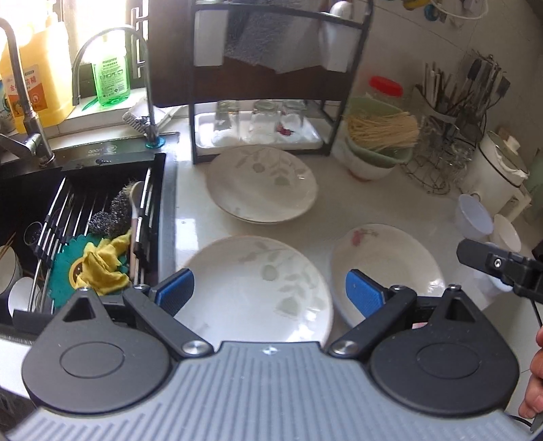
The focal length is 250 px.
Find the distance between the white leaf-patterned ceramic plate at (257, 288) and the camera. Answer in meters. about 0.327m
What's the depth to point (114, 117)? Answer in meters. about 0.514m
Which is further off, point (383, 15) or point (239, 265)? point (383, 15)
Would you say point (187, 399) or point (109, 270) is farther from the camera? point (109, 270)
